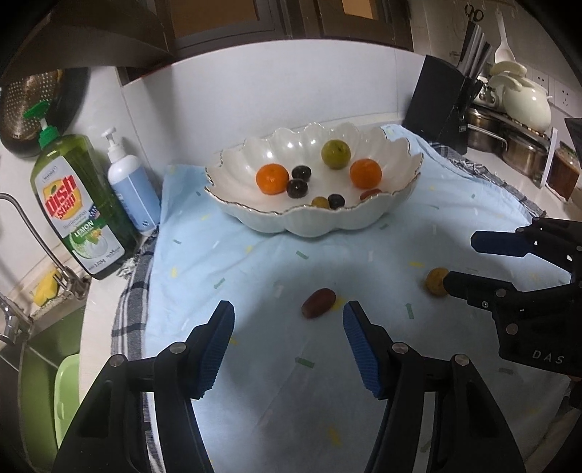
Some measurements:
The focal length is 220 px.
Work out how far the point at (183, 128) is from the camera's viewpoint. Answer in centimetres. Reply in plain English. Measured from the camera, the point at (183, 128) is 30.4 centimeters away.
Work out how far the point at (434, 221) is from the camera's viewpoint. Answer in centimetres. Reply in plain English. Measured from the camera, the point at (434, 221) is 23.2 centimeters away.
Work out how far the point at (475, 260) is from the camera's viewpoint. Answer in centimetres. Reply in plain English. Measured from the camera, the point at (475, 260) is 18.0 centimeters away.
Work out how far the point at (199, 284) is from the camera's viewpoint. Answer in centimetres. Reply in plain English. Measured from the camera, the point at (199, 284) is 22.0 centimeters away.
